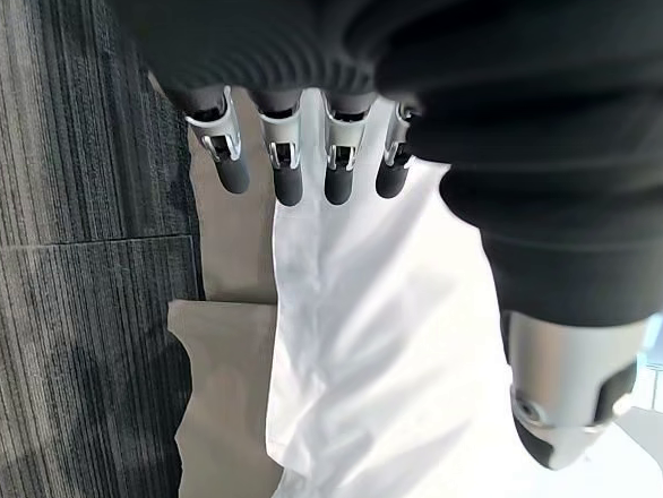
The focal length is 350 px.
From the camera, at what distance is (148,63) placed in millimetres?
73

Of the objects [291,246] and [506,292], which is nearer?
[506,292]

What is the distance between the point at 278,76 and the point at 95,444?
708mm

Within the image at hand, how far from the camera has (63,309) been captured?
537 mm

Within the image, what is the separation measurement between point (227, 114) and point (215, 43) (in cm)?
5.7

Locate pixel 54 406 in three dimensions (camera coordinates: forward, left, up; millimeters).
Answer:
(530, 419, -240)

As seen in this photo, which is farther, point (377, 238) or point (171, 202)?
point (171, 202)

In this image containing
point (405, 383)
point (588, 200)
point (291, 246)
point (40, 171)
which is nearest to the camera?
point (588, 200)

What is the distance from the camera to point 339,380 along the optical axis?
247 millimetres

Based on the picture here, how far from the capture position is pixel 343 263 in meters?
0.254

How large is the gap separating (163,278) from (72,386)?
8.18 inches

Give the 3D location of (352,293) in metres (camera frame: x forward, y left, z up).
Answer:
(0.247, -0.015, -0.032)

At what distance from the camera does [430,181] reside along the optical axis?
226 millimetres

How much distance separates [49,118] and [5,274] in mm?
230

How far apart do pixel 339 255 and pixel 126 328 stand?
0.493m

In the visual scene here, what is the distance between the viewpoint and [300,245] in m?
0.278

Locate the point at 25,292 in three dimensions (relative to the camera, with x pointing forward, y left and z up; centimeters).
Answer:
(51.2, 43.6, -6.3)

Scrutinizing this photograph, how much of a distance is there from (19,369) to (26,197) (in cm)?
24.6

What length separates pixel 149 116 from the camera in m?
0.609

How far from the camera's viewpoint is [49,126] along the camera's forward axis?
0.532 metres

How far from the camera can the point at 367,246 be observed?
24.5 centimetres

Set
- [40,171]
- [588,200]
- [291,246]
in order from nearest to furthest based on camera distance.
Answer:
1. [588,200]
2. [291,246]
3. [40,171]

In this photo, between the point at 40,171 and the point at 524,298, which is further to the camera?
the point at 40,171
